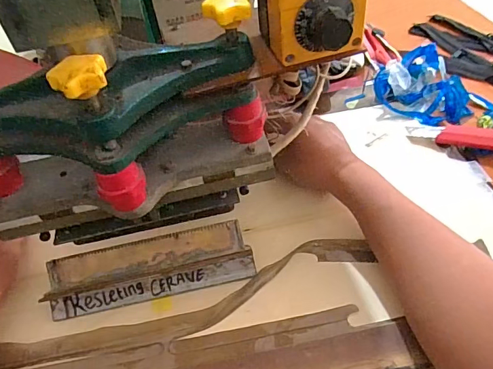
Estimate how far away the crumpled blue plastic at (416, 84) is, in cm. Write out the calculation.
Edges: (412, 50), (458, 124)
Actual size ~ 11.9 cm
Apparent size = sqrt((458 - 412)**2 + (124 - 50)**2) = 87 px
Focal length ~ 430 px
Depth = focal length * actual size / apparent size = 430 * 11.9 / 87 = 58.8 cm
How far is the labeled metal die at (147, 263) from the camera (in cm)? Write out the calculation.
Edges: (39, 299), (252, 251)
Actual size ~ 21.7 cm
Apparent size = sqrt((252 - 39)**2 + (299 - 251)**2) = 218 px
Depth = focal length * actual size / apparent size = 430 * 21.7 / 218 = 42.8 cm
